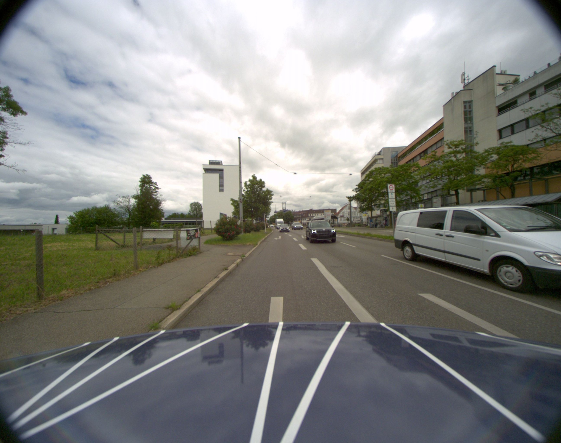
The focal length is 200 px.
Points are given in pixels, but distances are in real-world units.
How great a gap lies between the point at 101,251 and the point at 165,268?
244 inches

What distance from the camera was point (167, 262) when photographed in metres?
7.47

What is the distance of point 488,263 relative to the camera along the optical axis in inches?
173

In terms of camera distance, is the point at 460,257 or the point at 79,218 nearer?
the point at 460,257

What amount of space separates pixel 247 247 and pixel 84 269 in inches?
323

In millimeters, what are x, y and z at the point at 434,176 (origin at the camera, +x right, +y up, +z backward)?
(21763, 6722, -27968)

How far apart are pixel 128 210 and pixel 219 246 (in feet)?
143

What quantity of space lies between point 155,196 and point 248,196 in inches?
1608

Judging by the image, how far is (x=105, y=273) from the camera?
5.80m

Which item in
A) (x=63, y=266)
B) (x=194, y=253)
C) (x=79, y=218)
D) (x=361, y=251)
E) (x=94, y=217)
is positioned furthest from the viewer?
(x=94, y=217)

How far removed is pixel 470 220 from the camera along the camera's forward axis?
20.5ft

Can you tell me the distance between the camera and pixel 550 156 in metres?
24.1

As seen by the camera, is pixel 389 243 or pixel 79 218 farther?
pixel 79 218

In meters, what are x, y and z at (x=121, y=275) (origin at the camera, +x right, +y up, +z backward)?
(-4.49, -1.45, -5.54)

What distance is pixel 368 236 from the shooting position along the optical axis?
16943 mm

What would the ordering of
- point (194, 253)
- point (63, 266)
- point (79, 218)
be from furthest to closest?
1. point (79, 218)
2. point (194, 253)
3. point (63, 266)

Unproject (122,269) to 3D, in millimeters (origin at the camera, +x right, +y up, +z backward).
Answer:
(-5229, -1495, -6486)

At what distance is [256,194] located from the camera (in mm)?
29492

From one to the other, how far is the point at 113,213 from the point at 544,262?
5318 cm

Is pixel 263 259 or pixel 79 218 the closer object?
pixel 263 259

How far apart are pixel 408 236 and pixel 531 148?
31554 millimetres

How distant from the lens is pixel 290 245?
14457 millimetres

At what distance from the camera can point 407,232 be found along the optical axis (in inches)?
282
